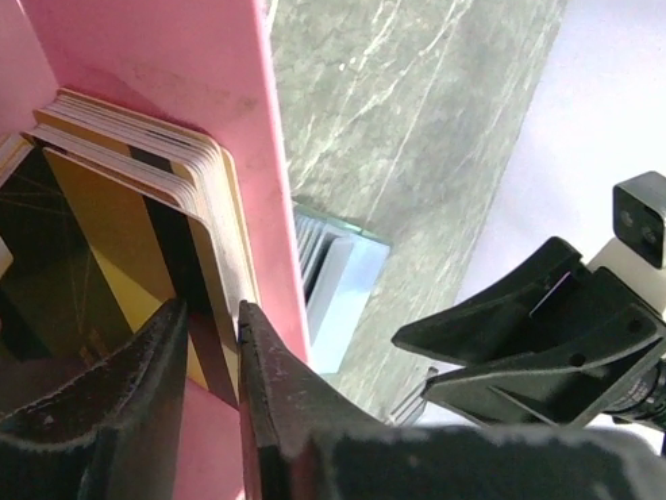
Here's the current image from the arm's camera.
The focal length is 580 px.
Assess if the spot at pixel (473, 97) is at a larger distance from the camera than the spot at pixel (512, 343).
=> Yes.
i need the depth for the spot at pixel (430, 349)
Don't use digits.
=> Thirty-eight centimetres.
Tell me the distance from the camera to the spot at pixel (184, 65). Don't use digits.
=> Eleven centimetres.
